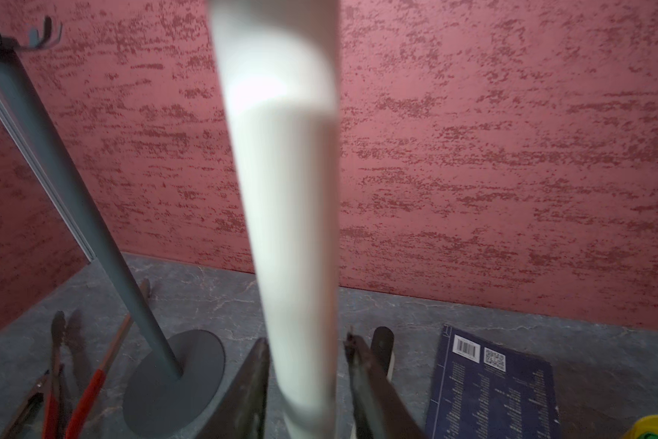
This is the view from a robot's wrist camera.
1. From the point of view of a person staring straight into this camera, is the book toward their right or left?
left
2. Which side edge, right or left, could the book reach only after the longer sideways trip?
left
